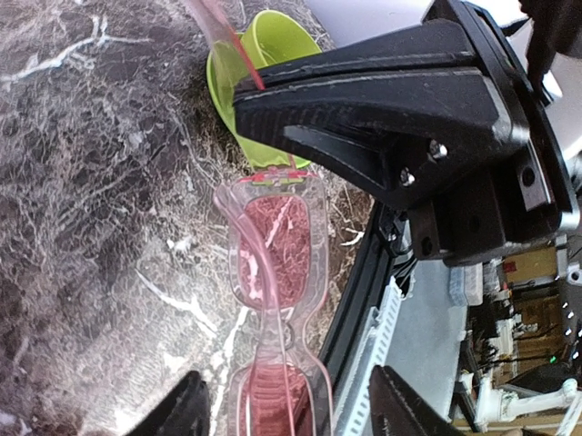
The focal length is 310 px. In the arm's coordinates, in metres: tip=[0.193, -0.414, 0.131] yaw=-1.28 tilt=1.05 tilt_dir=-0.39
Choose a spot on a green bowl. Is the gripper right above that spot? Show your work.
Green bowl: at (274, 40)
Where the gripper would land: (148, 351)
Offset right in the image ≈ 0.073 m
Offset up in the image ≈ 0.289 m
Image right, in the arm's axes = (cos(yaw), sin(yaw)) = (cos(-1.28), sin(-1.28)) = (0.287, -0.958)
Image up, in the arm's axes = (-sin(yaw), cos(yaw)) = (0.958, 0.287)
Move = offset right × image right + offset up × image up = 0.073 × (0.287, -0.958) + 0.289 × (0.958, 0.287) = (0.298, 0.013) m
Target = tip + move = (0.193, -0.414) + (0.298, 0.013) = (0.491, -0.401) m
Length of the move = √(0.298² + 0.013²) = 0.298 m
Lined up (within 0.02 m)? 0.298 ≥ 0.02, so no
